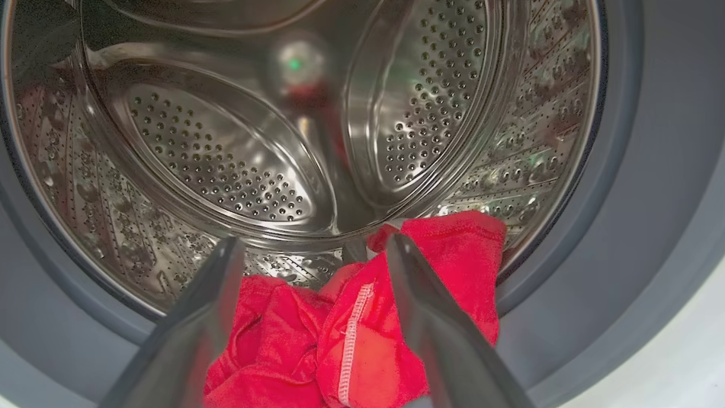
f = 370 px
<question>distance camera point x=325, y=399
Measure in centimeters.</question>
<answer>It's 21 centimeters away.</answer>
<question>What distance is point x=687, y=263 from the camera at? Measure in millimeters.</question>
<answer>164 millimeters, roughly.</answer>
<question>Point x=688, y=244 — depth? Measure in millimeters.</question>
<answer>It's 158 millimeters away.</answer>
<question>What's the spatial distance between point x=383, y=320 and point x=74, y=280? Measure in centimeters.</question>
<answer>21 centimeters or so.</answer>
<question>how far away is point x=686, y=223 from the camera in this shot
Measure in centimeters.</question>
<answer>Around 15 centimeters.</answer>
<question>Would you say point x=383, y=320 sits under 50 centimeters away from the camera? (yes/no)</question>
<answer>Yes</answer>
